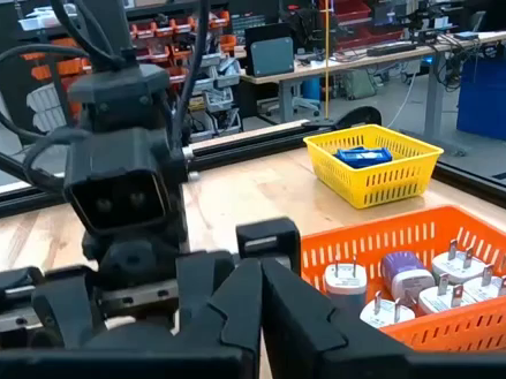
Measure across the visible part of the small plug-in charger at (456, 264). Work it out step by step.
Physical span: about 2.9 cm
Opposite edges: (444, 252), (471, 279)
Span in the image = sqrt((471 - 444)^2 + (279 - 252)^2) = 38 px
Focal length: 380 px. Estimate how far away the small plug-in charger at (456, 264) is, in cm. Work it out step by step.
Distance from the camera = focal length * physical span / span in the image = 380 * 2.9 / 38 = 29.0 cm
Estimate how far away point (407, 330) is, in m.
0.21
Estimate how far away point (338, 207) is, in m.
0.45
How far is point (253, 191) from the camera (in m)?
0.54
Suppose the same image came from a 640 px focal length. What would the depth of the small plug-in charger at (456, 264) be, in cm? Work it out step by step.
Distance from the camera = focal length * physical span / span in the image = 640 * 2.9 / 38 = 48.8 cm
